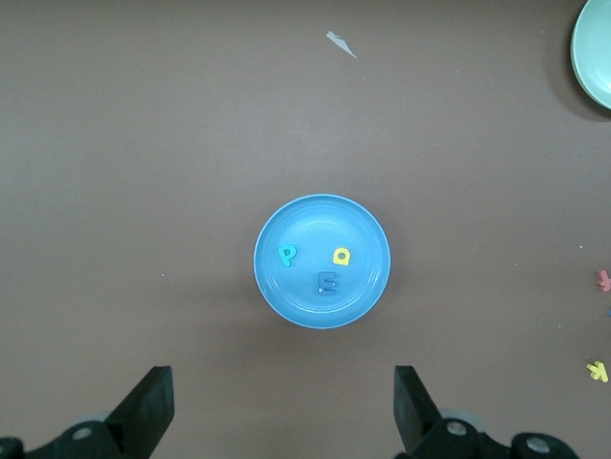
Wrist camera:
depth to point (x=539, y=195): 56.2 cm.
depth of the blue plate at (x=315, y=214): 55.2 cm.
point (x=52, y=403) range from camera: 57.6 cm.
depth of point (x=174, y=336): 57.1 cm.
distance from the blue plate at (x=315, y=214) to point (x=133, y=135): 28.9 cm.
point (x=240, y=238) depth estimate: 56.1 cm.
